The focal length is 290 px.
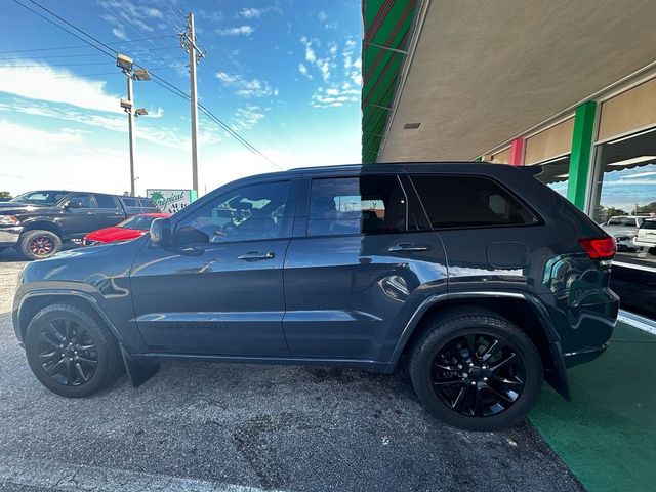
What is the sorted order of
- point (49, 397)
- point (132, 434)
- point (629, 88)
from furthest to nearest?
point (629, 88) > point (49, 397) > point (132, 434)

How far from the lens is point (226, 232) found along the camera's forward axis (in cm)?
234

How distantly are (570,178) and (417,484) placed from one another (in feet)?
24.4

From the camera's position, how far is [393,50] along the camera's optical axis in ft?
14.4

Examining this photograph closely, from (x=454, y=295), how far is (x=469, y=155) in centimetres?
1095

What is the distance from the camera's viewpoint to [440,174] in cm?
219

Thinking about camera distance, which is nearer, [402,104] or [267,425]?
[267,425]

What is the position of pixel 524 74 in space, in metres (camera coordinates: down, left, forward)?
(-2.76, -3.16, 4.73)

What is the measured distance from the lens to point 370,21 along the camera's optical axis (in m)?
3.84

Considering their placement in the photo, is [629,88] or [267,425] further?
[629,88]

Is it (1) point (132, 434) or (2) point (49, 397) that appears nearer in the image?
(1) point (132, 434)

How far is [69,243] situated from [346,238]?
462 inches

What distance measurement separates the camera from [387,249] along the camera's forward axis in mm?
2016

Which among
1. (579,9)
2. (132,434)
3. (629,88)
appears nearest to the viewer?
(132,434)

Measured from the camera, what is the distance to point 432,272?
6.46 feet

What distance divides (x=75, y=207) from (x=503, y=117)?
12.1 meters

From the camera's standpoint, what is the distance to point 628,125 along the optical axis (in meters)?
5.23

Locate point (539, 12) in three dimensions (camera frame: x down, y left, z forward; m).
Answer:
(-2.68, -2.44, 3.38)

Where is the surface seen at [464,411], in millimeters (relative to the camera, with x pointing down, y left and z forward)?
(1179, -975, 2094)

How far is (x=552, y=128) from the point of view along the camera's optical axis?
7.26 meters

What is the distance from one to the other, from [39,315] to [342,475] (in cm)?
268

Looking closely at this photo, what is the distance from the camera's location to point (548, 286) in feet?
6.26

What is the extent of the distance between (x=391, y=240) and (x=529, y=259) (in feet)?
2.92
